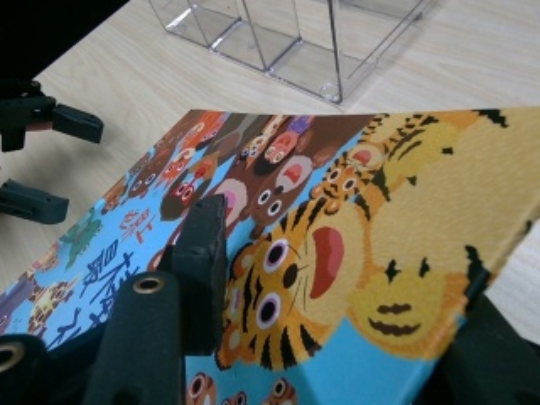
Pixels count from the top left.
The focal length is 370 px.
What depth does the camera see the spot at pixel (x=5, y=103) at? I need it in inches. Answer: 10.5 inches.
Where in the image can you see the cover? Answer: (x=361, y=253)
